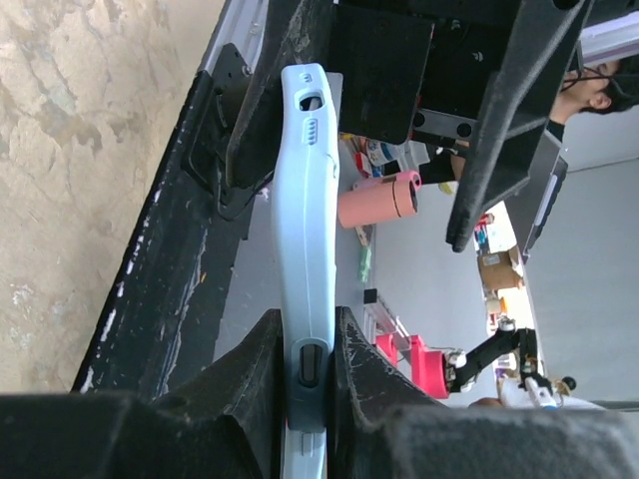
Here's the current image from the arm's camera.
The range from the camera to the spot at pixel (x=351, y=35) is 172 mm.
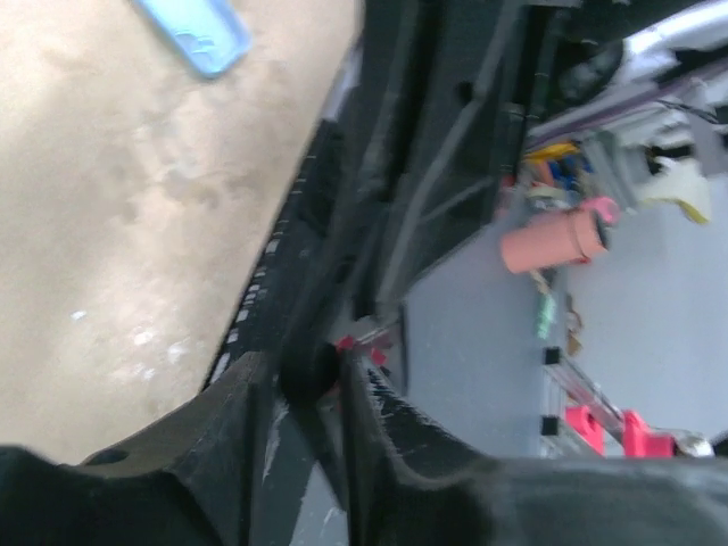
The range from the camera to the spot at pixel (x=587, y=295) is 2699 mm.
